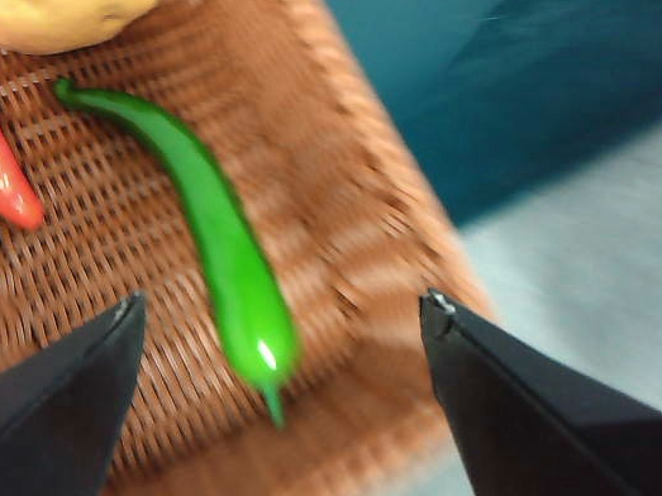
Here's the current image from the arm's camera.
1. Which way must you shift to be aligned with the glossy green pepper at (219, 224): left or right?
Left.
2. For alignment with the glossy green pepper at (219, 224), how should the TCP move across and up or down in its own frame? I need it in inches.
Left 1.0 in, down 0.8 in.
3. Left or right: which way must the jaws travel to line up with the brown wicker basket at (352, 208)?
Right.
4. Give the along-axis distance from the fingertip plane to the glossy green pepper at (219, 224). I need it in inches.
3.8 in.
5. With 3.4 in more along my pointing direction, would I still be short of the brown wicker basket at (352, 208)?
Yes.
